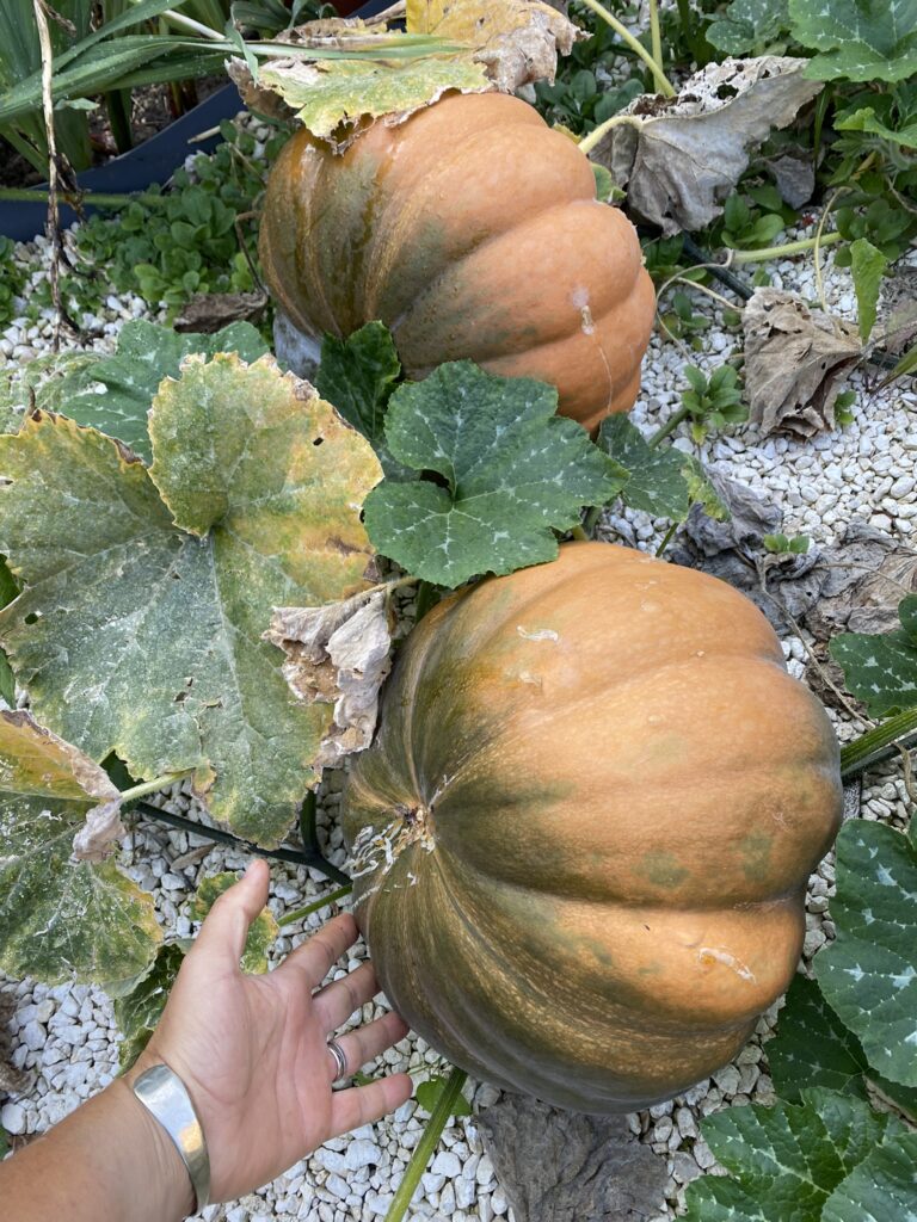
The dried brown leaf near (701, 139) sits 1053 mm from the camera.
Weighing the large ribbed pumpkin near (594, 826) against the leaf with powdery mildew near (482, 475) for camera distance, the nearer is the large ribbed pumpkin.
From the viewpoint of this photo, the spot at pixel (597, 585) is 790 mm away.
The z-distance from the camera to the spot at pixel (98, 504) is 838 mm.
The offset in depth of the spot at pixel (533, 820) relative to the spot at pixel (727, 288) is -361 mm.
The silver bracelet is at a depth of 762 mm.
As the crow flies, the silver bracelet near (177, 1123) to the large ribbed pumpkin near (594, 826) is 250 mm.
